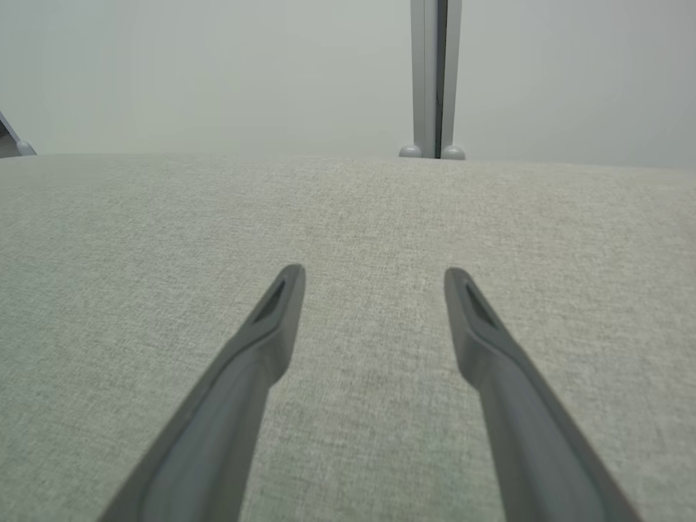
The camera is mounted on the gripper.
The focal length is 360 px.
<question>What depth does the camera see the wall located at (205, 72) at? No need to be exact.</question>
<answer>0.61 meters</answer>
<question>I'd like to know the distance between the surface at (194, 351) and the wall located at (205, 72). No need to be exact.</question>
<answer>0.60 meters</answer>
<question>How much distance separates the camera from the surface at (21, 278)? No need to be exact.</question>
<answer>0.23 meters</answer>
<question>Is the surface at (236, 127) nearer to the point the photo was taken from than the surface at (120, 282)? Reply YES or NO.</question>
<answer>NO</answer>
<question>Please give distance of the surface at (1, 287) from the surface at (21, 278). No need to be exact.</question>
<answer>0.01 meters</answer>
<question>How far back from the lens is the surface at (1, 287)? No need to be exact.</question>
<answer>0.22 meters</answer>
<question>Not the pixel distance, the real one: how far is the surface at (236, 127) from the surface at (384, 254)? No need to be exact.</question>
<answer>0.57 meters</answer>
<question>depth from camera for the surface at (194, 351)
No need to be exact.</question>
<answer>0.16 meters</answer>
